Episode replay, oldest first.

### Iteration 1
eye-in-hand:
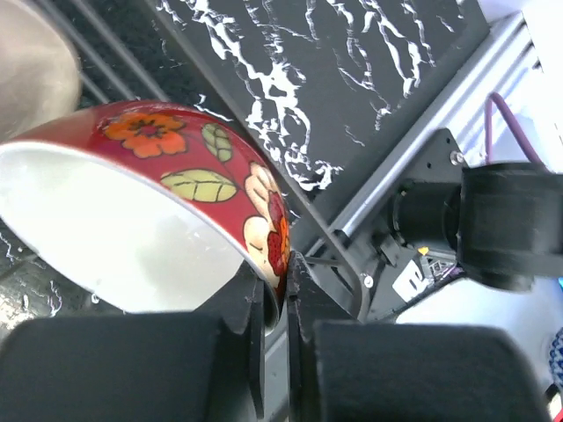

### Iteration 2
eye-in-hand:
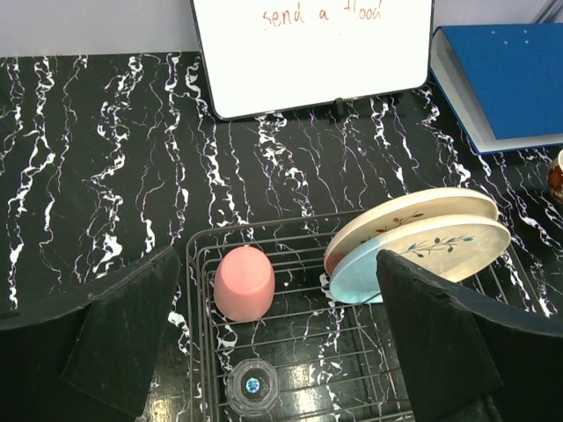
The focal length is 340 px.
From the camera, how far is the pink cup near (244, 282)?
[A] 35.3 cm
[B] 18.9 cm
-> A
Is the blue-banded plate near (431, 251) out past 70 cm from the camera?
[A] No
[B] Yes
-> A
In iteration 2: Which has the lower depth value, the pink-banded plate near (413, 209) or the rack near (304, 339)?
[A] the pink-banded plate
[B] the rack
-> A
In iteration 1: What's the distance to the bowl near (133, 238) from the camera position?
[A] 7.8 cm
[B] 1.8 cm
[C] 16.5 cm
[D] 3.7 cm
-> C
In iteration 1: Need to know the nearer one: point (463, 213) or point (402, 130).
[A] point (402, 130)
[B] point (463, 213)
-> B
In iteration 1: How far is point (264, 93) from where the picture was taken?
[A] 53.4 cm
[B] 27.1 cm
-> B
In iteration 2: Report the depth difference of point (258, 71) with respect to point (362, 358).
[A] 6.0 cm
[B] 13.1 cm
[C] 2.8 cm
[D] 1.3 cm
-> B
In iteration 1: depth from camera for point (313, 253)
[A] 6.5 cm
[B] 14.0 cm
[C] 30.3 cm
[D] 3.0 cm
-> C
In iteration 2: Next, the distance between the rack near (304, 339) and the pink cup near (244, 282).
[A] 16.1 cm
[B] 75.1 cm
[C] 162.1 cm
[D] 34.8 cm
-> A
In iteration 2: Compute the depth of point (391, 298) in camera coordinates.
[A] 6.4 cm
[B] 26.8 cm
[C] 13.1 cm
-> C
